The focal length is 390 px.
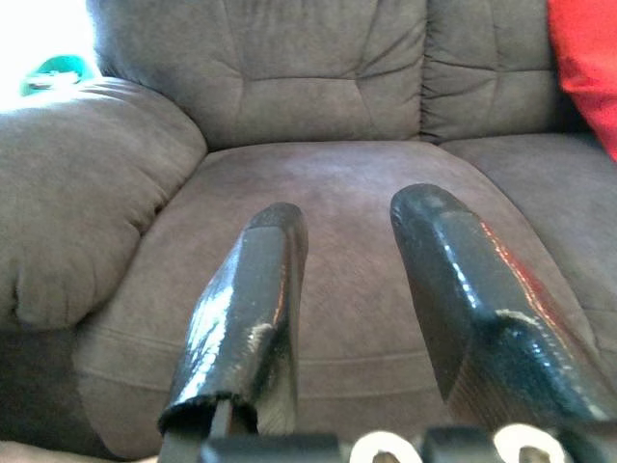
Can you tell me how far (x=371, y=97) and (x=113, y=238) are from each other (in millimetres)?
568

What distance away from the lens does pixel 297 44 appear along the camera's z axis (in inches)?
28.74

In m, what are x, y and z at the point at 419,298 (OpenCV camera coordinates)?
(0.025, 0.017, 0.086)

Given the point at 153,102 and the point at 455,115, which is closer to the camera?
the point at 153,102

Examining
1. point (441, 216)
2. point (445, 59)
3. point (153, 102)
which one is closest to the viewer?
point (441, 216)

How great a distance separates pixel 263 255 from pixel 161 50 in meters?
0.761

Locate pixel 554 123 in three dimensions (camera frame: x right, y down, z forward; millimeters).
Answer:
(512, -204, 800)

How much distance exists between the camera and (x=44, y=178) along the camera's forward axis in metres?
0.356

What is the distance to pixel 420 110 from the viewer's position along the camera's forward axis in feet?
2.648

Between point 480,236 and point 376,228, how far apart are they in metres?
0.368

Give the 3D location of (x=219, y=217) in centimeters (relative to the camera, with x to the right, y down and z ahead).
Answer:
(-10.7, -0.6, 46.2)

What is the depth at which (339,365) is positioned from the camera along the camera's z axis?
36.2 cm

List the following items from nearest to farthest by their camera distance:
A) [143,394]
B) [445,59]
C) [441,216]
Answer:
[441,216], [143,394], [445,59]

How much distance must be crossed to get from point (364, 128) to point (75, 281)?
0.593m

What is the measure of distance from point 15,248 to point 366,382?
32.1 centimetres

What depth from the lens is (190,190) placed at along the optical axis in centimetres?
54.8

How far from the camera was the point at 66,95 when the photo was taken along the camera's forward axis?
0.555 m

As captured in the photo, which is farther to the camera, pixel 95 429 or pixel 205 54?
pixel 205 54

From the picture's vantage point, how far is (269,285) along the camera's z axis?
6.1 centimetres

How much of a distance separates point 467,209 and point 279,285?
0.136 ft

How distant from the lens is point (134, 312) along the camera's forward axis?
367 mm

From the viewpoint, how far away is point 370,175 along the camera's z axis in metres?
0.546

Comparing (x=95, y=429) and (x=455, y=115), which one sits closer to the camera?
(x=95, y=429)
